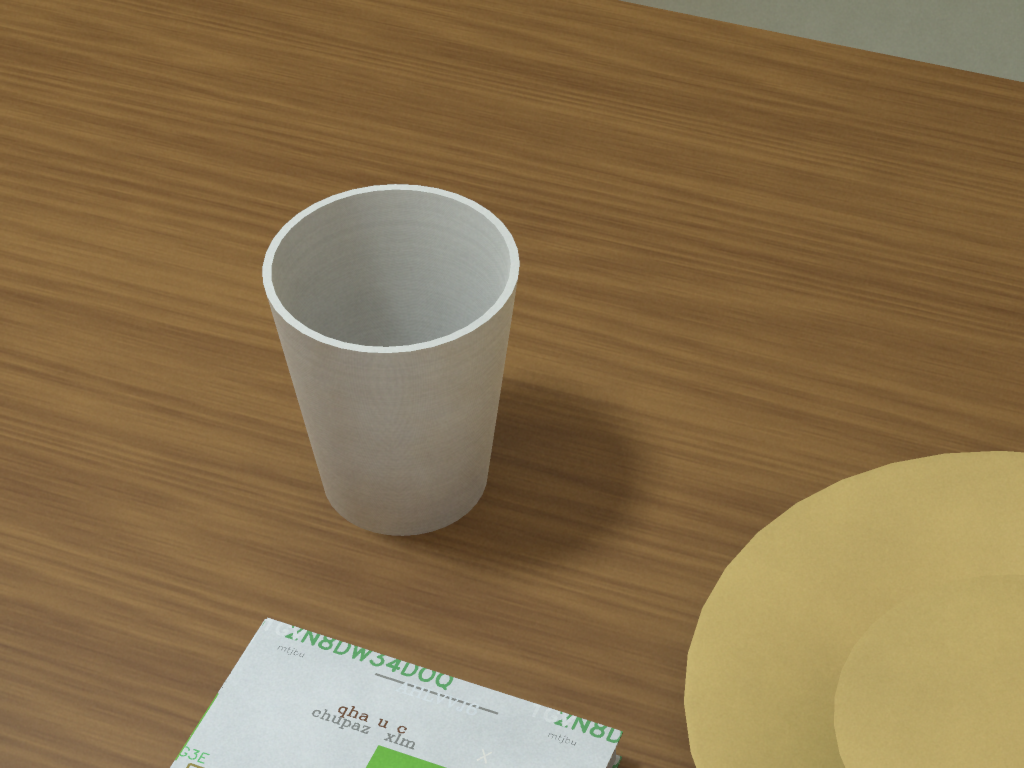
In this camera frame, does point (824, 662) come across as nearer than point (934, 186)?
Yes

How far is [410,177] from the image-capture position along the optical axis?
979 mm

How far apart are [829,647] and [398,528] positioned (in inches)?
6.34

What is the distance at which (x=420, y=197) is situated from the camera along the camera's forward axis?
811 millimetres

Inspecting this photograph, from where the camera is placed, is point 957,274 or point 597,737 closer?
point 597,737

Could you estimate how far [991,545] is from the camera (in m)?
0.81

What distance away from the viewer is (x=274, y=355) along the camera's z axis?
35.44 inches

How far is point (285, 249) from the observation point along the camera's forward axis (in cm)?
79.5

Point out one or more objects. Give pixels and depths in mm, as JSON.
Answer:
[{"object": "cup", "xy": [396, 401], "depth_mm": 769}]

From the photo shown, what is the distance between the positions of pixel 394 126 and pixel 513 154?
56 millimetres

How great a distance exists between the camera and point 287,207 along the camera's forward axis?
38.04 inches

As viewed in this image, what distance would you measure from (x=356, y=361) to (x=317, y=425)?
52 millimetres

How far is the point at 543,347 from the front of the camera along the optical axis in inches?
35.48

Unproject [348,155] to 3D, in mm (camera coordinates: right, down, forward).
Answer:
(-71, -99, 991)

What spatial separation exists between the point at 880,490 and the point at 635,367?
11.8 centimetres

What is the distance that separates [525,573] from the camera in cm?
81.6

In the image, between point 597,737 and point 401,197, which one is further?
point 401,197

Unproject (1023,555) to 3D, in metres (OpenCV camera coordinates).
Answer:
(0.182, 0.061, 0.810)
